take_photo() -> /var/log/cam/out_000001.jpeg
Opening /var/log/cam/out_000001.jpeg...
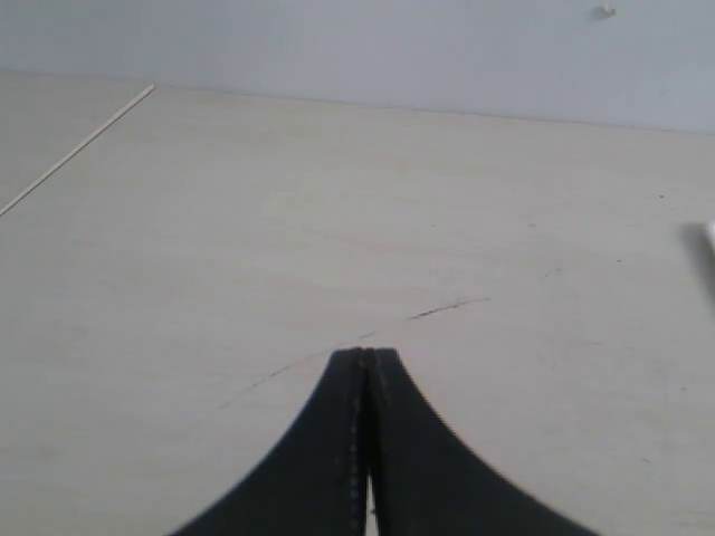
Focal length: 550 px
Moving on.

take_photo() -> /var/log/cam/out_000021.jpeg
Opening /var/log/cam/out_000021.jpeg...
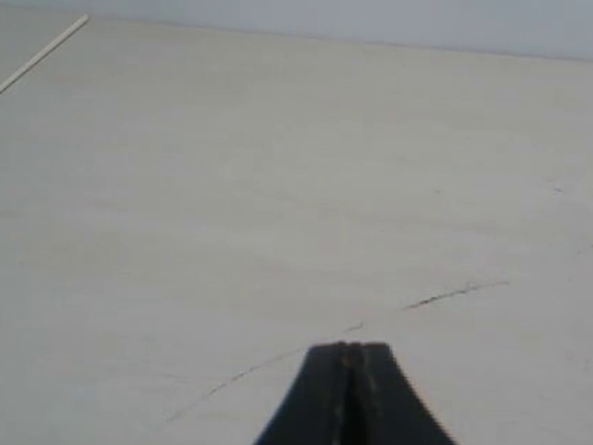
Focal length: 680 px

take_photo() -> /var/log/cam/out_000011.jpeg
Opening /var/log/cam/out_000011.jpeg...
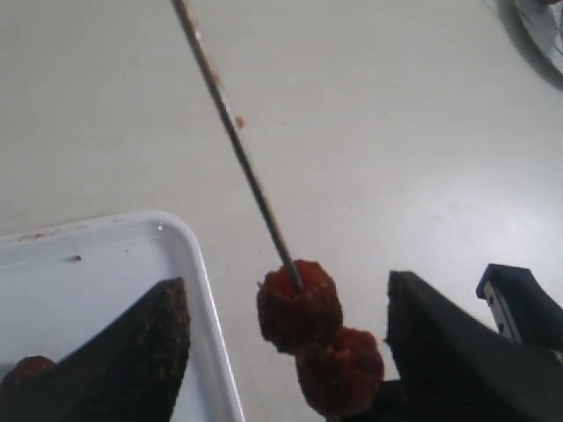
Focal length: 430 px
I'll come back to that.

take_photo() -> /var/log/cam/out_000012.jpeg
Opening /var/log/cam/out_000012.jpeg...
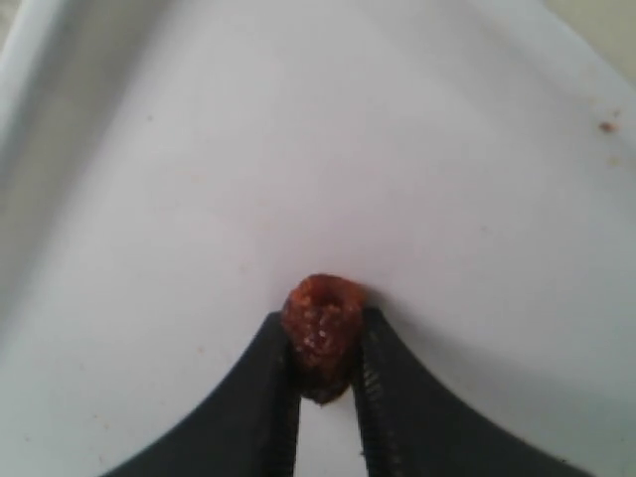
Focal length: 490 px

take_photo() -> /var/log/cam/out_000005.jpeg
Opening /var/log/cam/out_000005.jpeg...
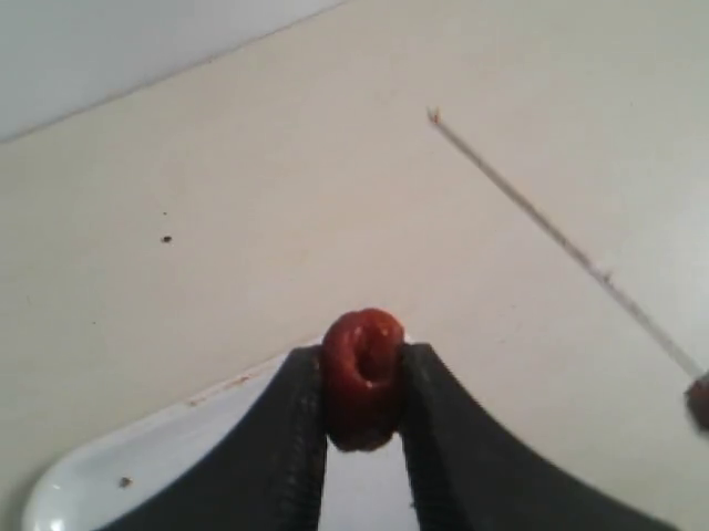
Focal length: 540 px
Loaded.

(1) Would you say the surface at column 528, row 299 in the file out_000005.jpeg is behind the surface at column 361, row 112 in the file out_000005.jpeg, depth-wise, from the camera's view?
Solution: no
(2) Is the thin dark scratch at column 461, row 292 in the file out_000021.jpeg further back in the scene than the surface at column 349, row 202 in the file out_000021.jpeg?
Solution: no
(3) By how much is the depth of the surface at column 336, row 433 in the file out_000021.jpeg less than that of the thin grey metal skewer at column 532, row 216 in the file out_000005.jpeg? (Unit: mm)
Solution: 246 mm
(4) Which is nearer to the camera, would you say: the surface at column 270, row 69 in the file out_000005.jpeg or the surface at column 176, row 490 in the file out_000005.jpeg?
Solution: the surface at column 176, row 490 in the file out_000005.jpeg
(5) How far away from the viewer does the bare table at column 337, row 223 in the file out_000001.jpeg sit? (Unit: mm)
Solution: approximately 473 mm
